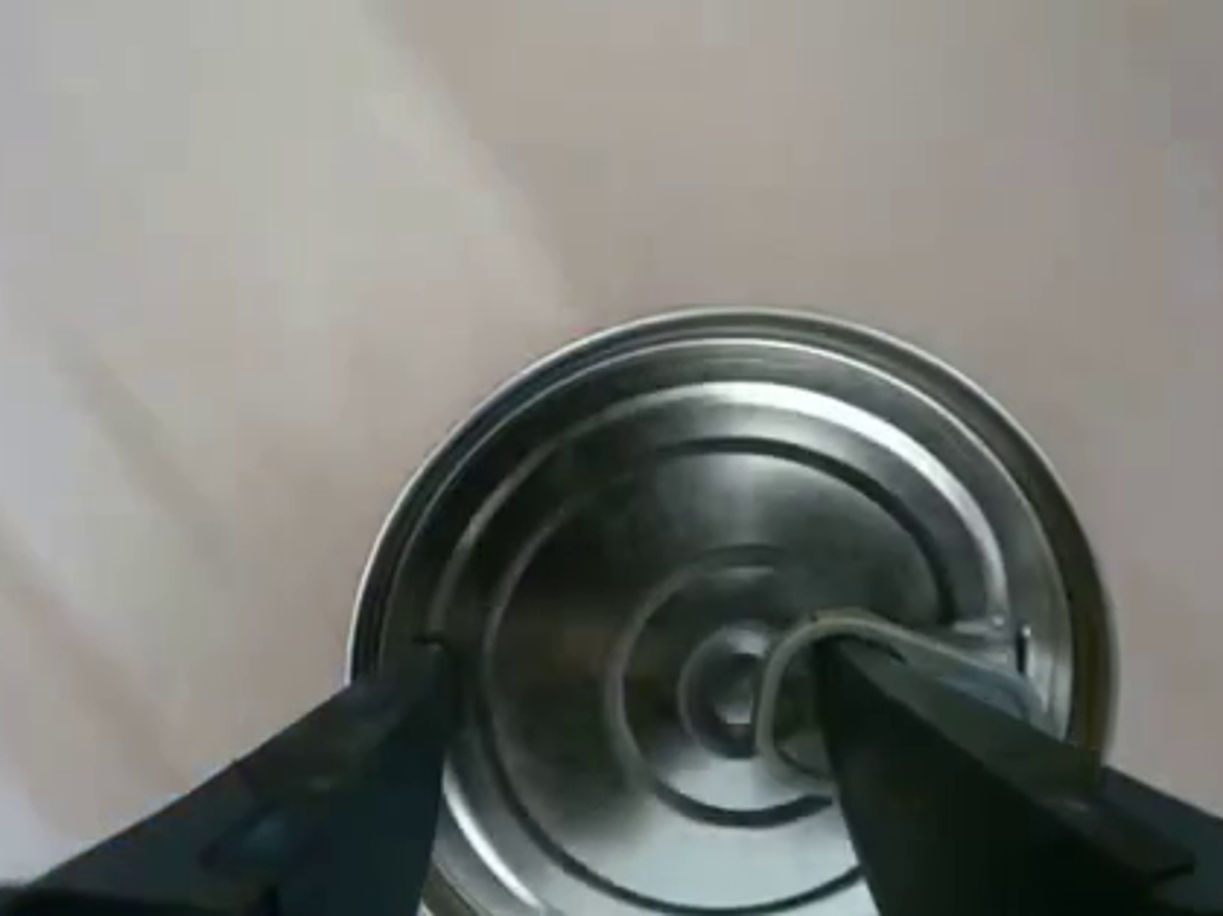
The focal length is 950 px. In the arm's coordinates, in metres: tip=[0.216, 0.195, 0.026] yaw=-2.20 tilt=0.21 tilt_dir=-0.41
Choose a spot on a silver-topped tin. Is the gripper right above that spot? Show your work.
Silver-topped tin: pixel (725, 657)
Where the gripper would land: (642, 603)
Error right in the picture ≈ 0.013 m
Error up in the picture ≈ -0.008 m
Picture right, in the arm's axes = (cos(yaw), sin(yaw)) = (cos(-2.20), sin(-2.20)) = (-0.589, -0.808)
Picture up, in the arm's axes = (-sin(yaw), cos(yaw)) = (0.808, -0.589)
Move = error right * picture right + error up * picture up = 0.013 * (-0.589, -0.808) + (-0.008) * (0.808, -0.589) = (-0.014, -0.006) m
Target = tip + move = (0.216, 0.195) + (-0.014, -0.006) = (0.202, 0.189) m
Distance to move = sqrt((-0.014)^2 + (-0.006)^2) = 0.015 m
Lined up (within 0.02 m)? 0.015 < 0.02, so yes
